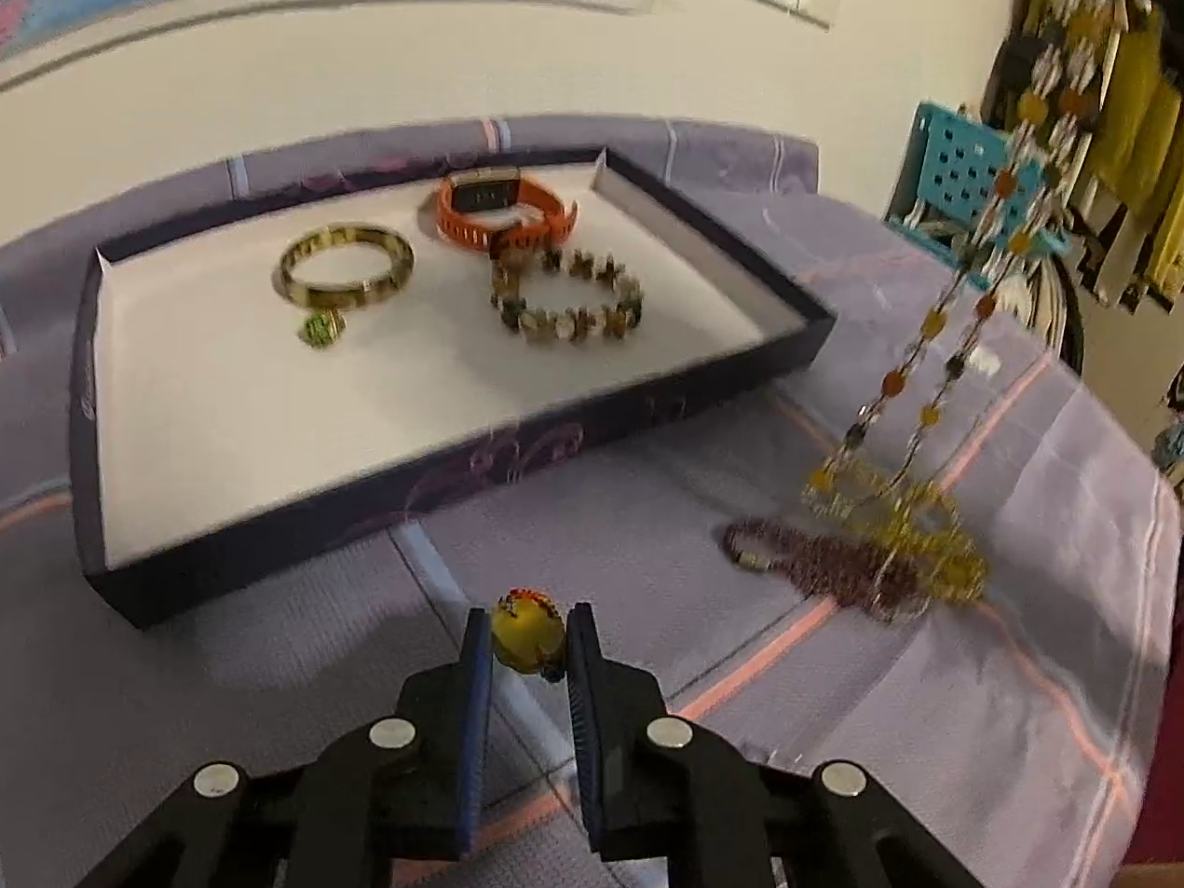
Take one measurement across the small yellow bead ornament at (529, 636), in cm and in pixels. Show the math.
Actual size ≈ 2.0 cm
Endpoints: (529, 589), (529, 675)
Apparent size = 675 − 589 = 86 px
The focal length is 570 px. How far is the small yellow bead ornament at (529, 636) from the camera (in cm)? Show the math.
Distance = focal length × actual size / apparent size = 570 × 2.0 / 86 = 13.3 cm
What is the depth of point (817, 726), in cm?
13.6
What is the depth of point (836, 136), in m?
0.535
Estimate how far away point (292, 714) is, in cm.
12.7
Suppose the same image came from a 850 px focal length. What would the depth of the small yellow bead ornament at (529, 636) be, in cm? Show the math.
Distance = focal length × actual size / apparent size = 850 × 2.0 / 86 = 19.8 cm
